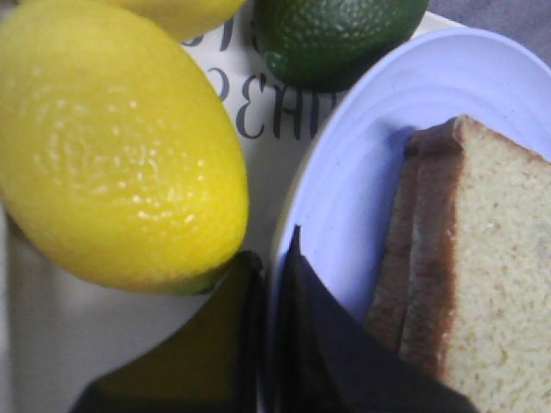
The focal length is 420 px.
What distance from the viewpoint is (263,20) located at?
0.536 ft

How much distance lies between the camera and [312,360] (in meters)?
0.070

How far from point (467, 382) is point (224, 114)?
11.6 cm

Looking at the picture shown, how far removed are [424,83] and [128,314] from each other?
14.9 cm

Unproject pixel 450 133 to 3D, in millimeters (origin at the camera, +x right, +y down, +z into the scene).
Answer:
(70, -21, 169)

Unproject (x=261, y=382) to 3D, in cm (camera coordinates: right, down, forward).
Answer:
(-0.4, 4.9, 10.6)

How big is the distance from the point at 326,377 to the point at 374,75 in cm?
11.4

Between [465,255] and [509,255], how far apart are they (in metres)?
0.024

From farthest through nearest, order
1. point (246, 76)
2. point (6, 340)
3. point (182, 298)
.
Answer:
1. point (246, 76)
2. point (182, 298)
3. point (6, 340)

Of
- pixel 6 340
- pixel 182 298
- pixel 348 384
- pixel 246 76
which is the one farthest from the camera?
pixel 246 76

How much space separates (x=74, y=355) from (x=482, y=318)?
13.3 centimetres

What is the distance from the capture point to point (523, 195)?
0.174 m

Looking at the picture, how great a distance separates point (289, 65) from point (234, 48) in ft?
0.110

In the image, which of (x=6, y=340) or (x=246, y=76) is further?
(x=246, y=76)

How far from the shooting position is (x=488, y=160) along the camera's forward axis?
172 mm

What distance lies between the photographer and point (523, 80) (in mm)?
197

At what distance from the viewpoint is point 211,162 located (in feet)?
0.347

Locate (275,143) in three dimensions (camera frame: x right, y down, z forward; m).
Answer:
(-0.001, -0.020, 0.188)

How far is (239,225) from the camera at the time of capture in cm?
11.7

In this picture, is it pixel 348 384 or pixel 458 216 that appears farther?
pixel 458 216

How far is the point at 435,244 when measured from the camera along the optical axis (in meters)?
0.154

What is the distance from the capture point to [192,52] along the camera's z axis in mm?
174

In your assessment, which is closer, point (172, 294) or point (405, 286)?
point (172, 294)
